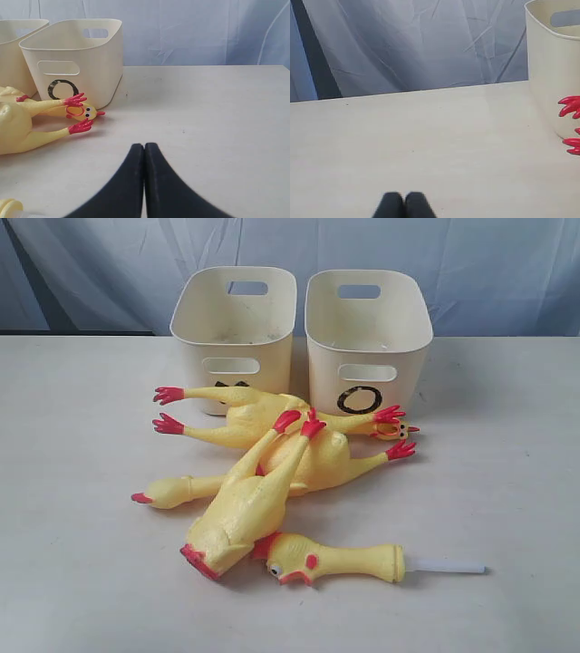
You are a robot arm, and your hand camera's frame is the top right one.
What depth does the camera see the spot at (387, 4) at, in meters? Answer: That's 0.804 m.
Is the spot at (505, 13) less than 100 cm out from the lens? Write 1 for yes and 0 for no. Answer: 1
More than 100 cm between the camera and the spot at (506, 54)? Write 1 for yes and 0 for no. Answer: 0
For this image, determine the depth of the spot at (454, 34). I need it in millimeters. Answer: About 813 mm.
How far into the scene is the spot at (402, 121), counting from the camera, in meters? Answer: Estimated at 0.590 m.
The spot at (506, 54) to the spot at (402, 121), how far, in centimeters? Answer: Looks like 33.9 cm.
